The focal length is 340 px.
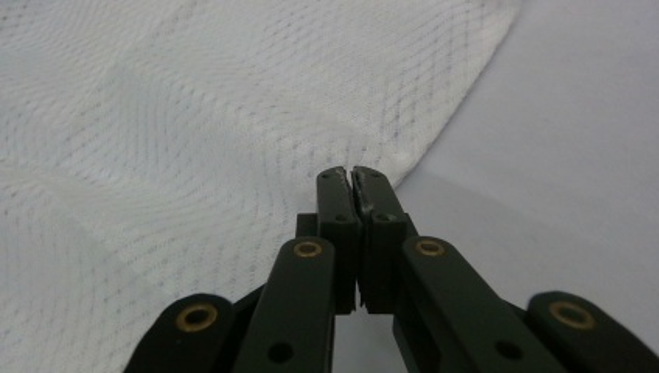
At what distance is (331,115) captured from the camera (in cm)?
14.3

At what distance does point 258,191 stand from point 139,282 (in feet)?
0.16

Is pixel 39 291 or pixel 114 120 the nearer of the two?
pixel 39 291

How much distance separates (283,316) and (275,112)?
0.359 ft

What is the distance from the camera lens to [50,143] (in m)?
0.17

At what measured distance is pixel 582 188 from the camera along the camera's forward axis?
0.11 meters

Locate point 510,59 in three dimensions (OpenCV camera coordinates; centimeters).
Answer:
(7.3, -5.1, 13.5)

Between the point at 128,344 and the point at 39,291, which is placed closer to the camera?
the point at 128,344

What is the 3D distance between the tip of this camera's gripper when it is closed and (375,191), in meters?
0.03

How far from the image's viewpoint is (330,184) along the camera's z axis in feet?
0.30

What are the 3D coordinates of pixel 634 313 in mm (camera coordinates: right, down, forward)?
(87, 36, 96)

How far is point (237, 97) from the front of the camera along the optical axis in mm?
155

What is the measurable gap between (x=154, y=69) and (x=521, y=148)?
0.577 feet

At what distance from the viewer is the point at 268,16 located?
175 millimetres

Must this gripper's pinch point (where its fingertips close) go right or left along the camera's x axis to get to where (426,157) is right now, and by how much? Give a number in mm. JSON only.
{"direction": "right", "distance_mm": 28}

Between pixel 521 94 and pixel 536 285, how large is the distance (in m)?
0.07

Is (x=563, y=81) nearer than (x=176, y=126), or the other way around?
(x=563, y=81)

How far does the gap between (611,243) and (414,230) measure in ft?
0.23

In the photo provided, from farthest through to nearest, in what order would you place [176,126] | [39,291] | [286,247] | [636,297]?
[176,126]
[39,291]
[636,297]
[286,247]

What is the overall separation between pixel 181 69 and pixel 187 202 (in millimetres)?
79

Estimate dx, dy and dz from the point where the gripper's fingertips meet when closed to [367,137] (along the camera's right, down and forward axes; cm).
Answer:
(0.6, -2.6, 2.1)

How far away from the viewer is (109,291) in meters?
0.11

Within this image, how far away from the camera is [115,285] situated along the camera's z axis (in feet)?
0.37

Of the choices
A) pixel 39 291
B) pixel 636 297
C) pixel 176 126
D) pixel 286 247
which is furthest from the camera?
pixel 176 126

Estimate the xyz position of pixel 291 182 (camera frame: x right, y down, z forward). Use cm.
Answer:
(-1.3, -0.1, 11.8)

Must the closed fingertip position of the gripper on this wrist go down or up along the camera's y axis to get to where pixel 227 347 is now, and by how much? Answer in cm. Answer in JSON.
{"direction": "down", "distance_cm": 1.9}

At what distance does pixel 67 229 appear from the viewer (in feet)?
0.43
